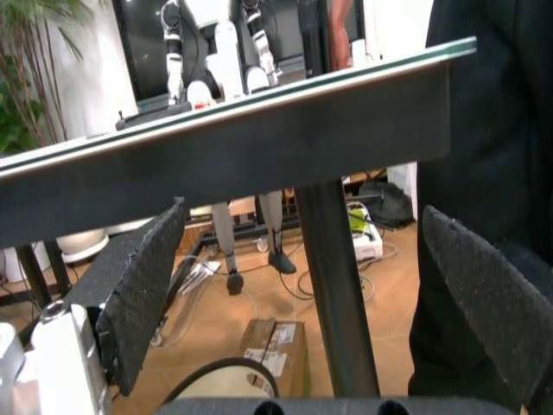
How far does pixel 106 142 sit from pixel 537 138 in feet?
1.602

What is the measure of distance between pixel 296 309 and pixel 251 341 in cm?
51.7

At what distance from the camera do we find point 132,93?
263.4 cm

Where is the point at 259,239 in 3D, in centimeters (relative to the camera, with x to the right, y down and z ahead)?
(-8.6, 17.2, 205.1)

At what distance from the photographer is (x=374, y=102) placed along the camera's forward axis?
16.7cm

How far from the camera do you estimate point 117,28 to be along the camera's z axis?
246.0 centimetres

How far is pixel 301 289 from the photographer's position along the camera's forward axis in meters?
1.585

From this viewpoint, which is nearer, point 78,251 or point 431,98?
point 431,98

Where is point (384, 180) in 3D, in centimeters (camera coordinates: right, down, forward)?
(90.4, -16.8, 222.2)

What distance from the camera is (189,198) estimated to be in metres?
0.197

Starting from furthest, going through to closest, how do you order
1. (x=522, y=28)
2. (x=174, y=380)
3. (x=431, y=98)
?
(x=174, y=380) > (x=522, y=28) > (x=431, y=98)

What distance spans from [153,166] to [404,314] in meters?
1.316

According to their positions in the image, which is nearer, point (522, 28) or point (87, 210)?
point (87, 210)

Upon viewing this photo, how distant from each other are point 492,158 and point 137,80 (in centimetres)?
271.4

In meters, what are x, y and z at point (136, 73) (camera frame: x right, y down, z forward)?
(-1.200, -0.894, 2.480)

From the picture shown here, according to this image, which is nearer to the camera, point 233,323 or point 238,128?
point 238,128

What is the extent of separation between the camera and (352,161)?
0.587 ft

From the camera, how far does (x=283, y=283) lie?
65.58 inches

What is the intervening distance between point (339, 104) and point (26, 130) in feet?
10.351

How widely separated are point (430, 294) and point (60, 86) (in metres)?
3.306

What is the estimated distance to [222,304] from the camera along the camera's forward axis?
160.2 cm

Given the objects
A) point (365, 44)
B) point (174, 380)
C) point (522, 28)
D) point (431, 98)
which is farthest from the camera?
point (365, 44)

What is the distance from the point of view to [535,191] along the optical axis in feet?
1.206
